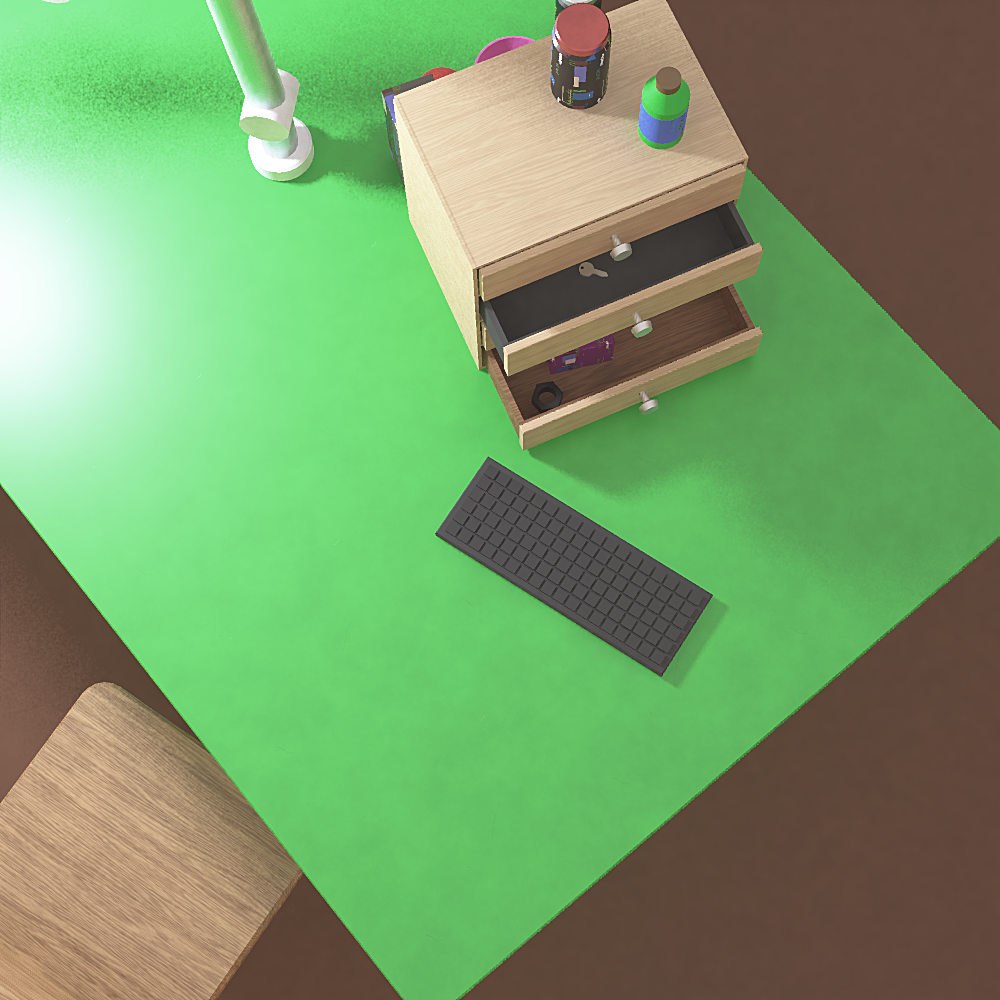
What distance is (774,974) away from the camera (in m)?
3.074

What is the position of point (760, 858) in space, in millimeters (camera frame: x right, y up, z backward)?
(454, -625, -3130)

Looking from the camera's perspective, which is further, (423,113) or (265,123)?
(265,123)

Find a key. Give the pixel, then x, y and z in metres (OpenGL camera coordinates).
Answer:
(590, 270), at (0.118, 0.299, -2.340)

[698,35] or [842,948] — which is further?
[698,35]

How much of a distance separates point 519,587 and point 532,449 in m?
0.197

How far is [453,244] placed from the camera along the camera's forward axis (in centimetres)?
223.6

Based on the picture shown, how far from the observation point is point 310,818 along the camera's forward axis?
2.323 m

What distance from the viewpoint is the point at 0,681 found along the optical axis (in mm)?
3233

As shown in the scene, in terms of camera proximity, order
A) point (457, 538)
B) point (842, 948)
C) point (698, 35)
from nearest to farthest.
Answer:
1. point (457, 538)
2. point (842, 948)
3. point (698, 35)

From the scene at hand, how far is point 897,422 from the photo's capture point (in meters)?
2.467

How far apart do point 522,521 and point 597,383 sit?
22.6 centimetres

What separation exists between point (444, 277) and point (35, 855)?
1.069 meters

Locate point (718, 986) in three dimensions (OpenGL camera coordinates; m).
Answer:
(0.373, -0.832, -3.069)

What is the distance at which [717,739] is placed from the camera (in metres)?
2.346

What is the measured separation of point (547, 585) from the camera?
7.841ft

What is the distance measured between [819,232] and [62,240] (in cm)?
154.3

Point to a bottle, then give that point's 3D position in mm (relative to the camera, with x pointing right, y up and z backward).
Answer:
[664,109], at (194, 461, -2120)

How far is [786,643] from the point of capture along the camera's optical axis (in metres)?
2.382
